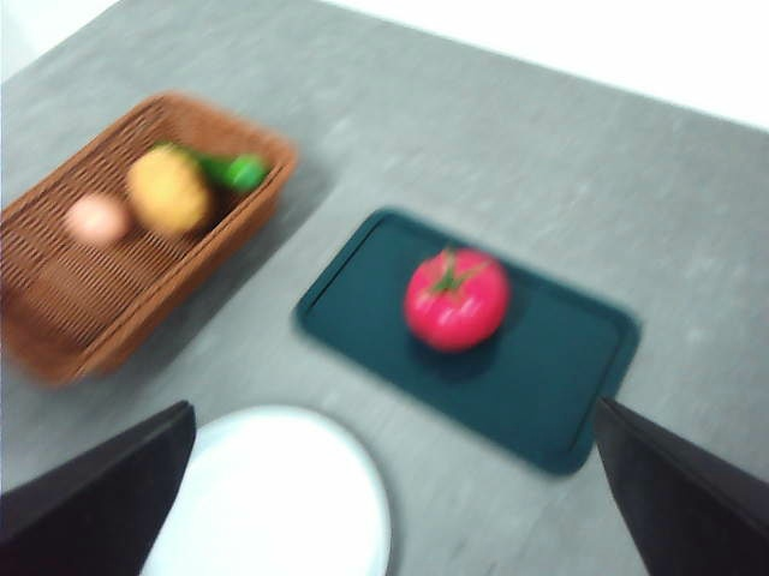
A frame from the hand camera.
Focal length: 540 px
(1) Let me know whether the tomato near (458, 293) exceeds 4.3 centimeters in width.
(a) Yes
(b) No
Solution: a
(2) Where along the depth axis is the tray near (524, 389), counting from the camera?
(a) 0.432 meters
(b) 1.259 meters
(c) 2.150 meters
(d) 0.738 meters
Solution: a
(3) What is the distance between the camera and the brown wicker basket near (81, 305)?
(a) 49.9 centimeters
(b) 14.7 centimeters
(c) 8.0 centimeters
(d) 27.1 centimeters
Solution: a
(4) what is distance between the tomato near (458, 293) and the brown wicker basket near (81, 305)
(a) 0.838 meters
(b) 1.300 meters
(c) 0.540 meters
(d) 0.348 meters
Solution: d
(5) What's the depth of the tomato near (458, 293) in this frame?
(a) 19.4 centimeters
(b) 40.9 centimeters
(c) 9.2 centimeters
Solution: b
